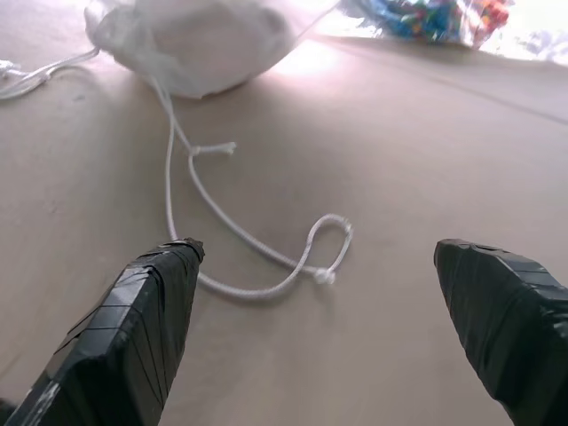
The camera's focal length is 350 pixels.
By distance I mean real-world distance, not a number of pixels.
distance from pixel column 518, row 317 to pixel column 532, row 295:
0.2 inches
distance from camera to pixel column 313, row 145:
9.9 inches
pixel column 469, row 53 camera depth:
14.7 inches
pixel column 177, row 334 distance to camera:
3.2 inches
camera depth of pixel column 426, row 183:
9.2 inches
